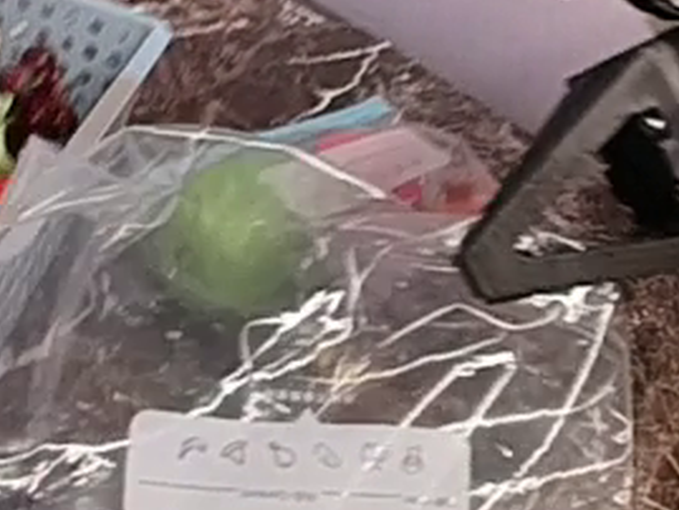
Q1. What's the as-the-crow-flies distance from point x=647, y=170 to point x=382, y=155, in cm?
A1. The distance separating point x=647, y=170 and point x=382, y=155 is roughly 21.1cm.

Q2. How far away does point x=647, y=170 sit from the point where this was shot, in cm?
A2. Measured from the camera, point x=647, y=170 is 22.8cm away.

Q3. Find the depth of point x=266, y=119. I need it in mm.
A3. Along the camera's viewing axis, point x=266, y=119 is 567mm out.

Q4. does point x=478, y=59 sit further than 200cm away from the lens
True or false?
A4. False

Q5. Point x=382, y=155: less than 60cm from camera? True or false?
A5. True

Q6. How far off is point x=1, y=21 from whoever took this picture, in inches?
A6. Looking through the camera, point x=1, y=21 is about 17.7in away.

